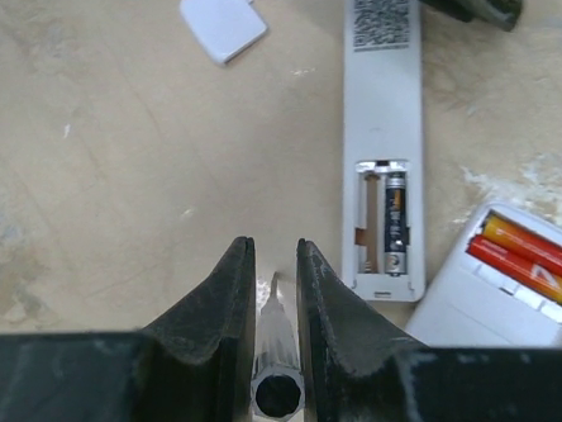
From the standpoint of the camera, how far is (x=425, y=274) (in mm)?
230

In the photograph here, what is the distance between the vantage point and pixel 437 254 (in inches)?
9.06

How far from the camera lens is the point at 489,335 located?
0.671 ft

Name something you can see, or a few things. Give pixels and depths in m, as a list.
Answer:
- remote control [457, 317]: 0.209 m
- narrow white bar [381, 108]: 0.224 m
- grey stick [280, 388]: 0.108 m

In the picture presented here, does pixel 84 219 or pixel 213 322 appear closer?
pixel 213 322

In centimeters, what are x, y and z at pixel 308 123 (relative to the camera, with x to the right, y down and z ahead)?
(1.4, -4.5, 25.6)

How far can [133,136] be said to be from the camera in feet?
0.936

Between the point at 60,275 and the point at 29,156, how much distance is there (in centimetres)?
7.8

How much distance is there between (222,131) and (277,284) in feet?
0.287

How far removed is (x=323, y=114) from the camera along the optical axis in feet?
0.834

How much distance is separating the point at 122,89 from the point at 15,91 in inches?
3.14

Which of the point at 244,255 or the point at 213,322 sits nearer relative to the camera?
the point at 213,322

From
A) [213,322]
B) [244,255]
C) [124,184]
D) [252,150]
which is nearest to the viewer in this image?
[213,322]

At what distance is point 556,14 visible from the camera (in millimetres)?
227

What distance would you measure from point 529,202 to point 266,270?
5.02 inches

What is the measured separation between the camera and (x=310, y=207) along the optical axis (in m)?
0.250

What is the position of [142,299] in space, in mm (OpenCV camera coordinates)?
(-75, 48, 271)

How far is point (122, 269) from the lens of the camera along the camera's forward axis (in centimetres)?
27.7
